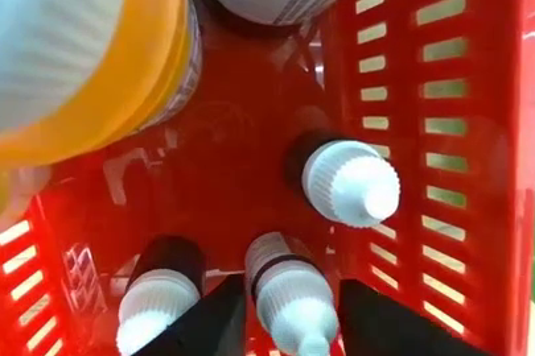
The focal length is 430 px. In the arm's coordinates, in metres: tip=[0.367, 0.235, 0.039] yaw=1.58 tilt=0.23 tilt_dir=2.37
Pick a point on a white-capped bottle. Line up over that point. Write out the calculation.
White-capped bottle: at (293, 299)
Spot straight below the gripper: (294, 294)
Offset right in the picture ≈ -0.006 m
Offset up in the picture ≈ 0.007 m
Picture right, in the arm's axes = (cos(yaw), sin(yaw)) = (cos(1.58), sin(1.58)) = (-0.009, 1.000)
Picture up, in the arm's axes = (-sin(yaw), cos(yaw)) = (-1.000, -0.009)
Move = offset right × picture right + offset up × picture up = -0.006 × (-0.009, 1.000) + 0.007 × (-1.000, -0.009) = (-0.007, -0.006) m
New position = tip + move = (0.367, 0.235) + (-0.007, -0.006) = (0.360, 0.229) m
Length of the move = √((-0.007)² + (-0.006)²) = 0.009 m
Lined up already (within 0.02 m)? 0.009 < 0.02, so yes
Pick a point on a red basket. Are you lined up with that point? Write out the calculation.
Red basket: at (463, 177)
Spot straight below the gripper: (294, 294)
Offset right in the picture ≈ 0.026 m
Offset up in the picture ≈ 0.032 m
Picture right, in the arm's axes = (cos(yaw), sin(yaw)) = (cos(1.58), sin(1.58)) = (-0.009, 1.000)
Picture up, in the arm's axes = (-sin(yaw), cos(yaw)) = (-1.000, -0.009)
Move = offset right × picture right + offset up × picture up = 0.026 × (-0.009, 1.000) + 0.032 × (-1.000, -0.009) = (-0.032, 0.026) m
New position = tip + move = (0.367, 0.235) + (-0.032, 0.026) = (0.335, 0.261) m
Length of the move = √((-0.032)² + 0.026²) = 0.041 m
Lined up (within 0.02 m)? 0.041 ≥ 0.02, so no
